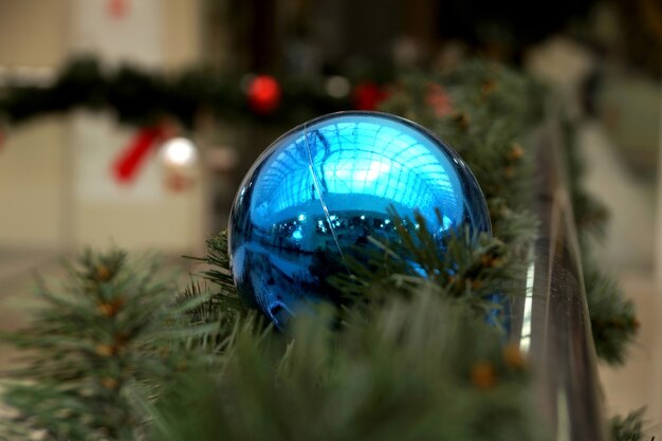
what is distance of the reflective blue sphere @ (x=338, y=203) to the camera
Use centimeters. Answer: 53.9 centimeters.
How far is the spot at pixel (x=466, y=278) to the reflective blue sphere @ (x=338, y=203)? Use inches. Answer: 2.6 inches.
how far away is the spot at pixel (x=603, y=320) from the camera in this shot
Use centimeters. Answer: 68.5 centimeters.
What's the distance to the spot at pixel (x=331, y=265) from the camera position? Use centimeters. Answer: 53.5 centimeters.
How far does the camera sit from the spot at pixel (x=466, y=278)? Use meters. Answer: 0.492 meters.
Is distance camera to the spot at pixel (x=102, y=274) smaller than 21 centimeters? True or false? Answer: False.
